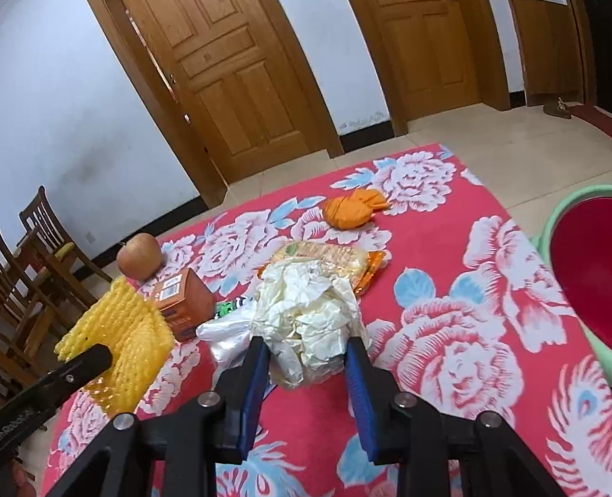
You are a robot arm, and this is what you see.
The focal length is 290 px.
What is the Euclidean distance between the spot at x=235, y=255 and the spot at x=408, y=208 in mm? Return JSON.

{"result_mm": 200}

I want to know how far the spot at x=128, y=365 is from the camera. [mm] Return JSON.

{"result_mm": 153}

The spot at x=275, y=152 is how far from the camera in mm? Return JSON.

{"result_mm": 1988}

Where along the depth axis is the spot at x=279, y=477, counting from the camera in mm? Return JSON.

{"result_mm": 137}

